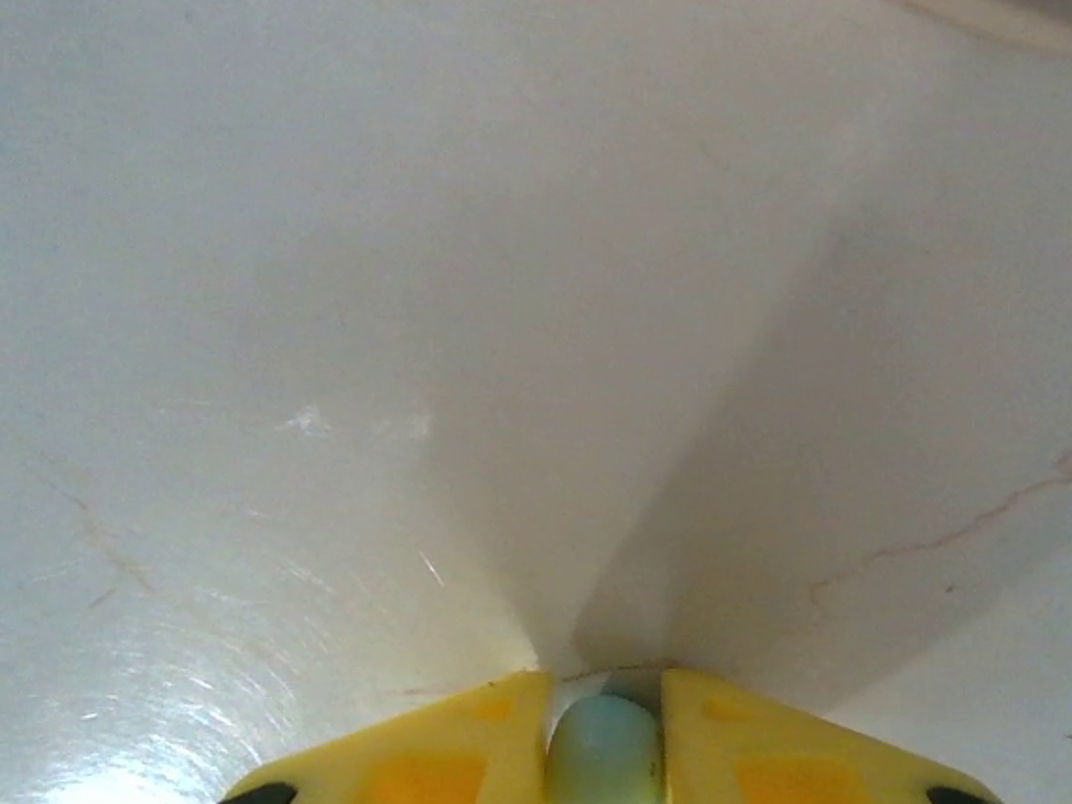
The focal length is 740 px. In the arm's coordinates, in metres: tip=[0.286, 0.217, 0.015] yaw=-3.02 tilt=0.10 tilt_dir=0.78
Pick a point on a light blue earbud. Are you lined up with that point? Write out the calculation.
Light blue earbud: pixel (605, 769)
Going straight down, the gripper lands at: (607, 705)
Offset right in the picture ≈ 0.000 m
Offset up in the picture ≈ 0.002 m
Picture right, in the arm's axes = (cos(yaw), sin(yaw)) = (cos(-3.02), sin(-3.02)) = (-0.993, -0.121)
Picture up, in the arm's axes = (-sin(yaw), cos(yaw)) = (0.121, -0.993)
Move = offset right × picture right + offset up × picture up = 0.000 × (-0.993, -0.121) + 0.002 × (0.121, -0.993) = (0.000, -0.002) m
New position = tip + move = (0.286, 0.217) + (0.000, -0.002) = (0.286, 0.215) m
Length of the move = √(0.000² + (-0.002)²) = 0.002 m
Lined up (within 0.02 m)? 0.002 < 0.02, so yes
